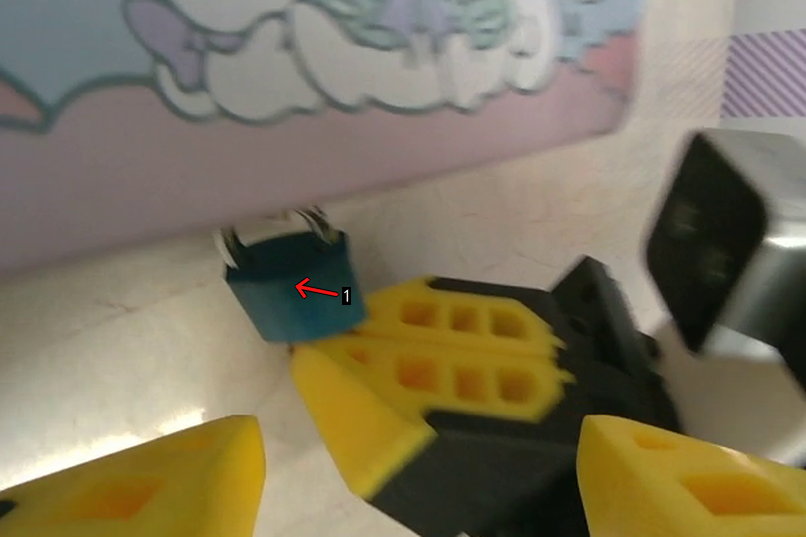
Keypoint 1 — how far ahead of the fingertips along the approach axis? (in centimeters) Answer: 2.1
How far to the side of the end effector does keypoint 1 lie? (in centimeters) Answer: 2.4 to the left
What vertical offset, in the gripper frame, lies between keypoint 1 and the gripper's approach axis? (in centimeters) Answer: 2.0 up
